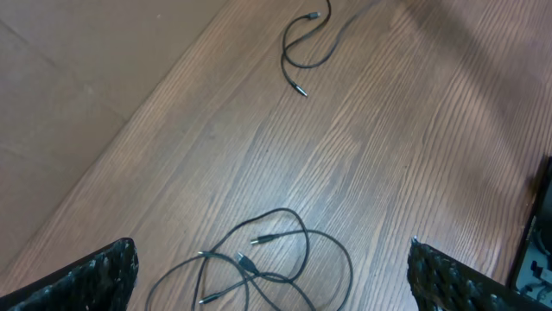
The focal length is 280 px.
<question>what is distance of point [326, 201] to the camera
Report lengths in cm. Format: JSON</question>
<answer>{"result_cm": 50.7}</answer>
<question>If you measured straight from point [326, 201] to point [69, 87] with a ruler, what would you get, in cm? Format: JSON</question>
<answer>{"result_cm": 47.8}</answer>
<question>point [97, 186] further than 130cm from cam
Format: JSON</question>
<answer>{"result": false}</answer>
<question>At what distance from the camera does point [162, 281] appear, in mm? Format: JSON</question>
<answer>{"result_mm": 483}</answer>
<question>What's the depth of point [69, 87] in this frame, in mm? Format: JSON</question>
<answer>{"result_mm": 464}</answer>
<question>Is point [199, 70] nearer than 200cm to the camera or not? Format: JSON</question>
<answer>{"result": true}</answer>
